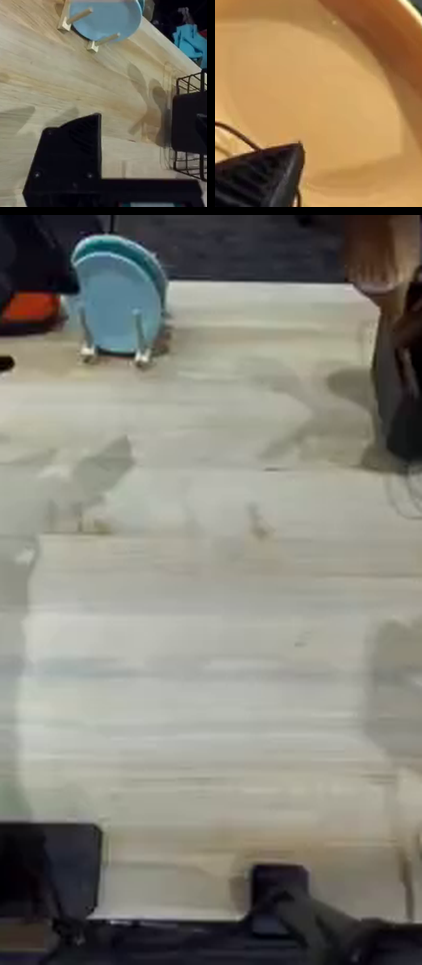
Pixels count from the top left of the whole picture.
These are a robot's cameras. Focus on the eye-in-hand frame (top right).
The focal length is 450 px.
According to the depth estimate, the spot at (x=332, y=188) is 10.9 in from the camera.
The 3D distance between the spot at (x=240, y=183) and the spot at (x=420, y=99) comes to 3.9 in.
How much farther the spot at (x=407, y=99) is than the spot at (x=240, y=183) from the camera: 2.2 in.
